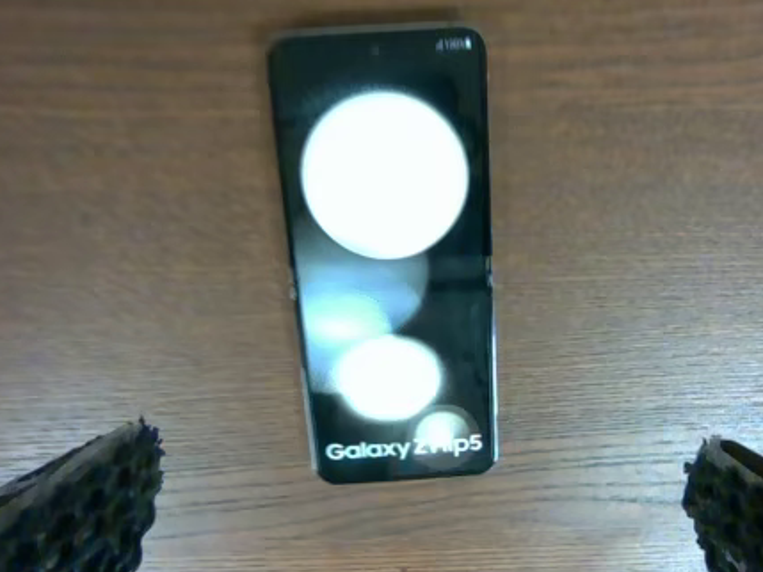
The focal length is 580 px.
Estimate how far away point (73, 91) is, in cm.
19.4
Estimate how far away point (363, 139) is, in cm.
19.2
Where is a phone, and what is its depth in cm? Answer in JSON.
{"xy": [377, 86], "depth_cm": 18.9}
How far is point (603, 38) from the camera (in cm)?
19.5
